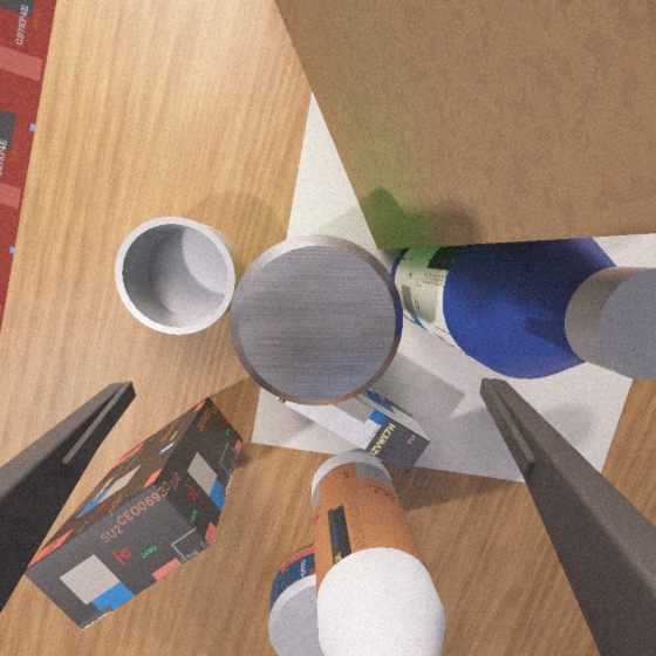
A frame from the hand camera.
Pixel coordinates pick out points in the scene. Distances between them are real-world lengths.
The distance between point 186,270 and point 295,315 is 5.5 in.
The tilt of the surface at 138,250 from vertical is 0°.
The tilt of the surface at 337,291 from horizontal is 0°.
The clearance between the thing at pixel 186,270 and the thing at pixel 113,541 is 2.0 in.
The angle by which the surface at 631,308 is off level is 0°.
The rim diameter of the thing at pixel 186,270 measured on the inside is 2.3 in.
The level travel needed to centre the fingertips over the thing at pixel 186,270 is 2.9 in.
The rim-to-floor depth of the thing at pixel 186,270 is 1.4 in.
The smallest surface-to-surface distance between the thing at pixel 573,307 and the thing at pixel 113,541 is 5.6 in.
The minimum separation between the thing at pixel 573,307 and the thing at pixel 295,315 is 0.8 in.
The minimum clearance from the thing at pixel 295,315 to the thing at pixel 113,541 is 2.7 in.
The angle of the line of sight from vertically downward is 11°.
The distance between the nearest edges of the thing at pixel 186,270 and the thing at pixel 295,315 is 0.4 in.
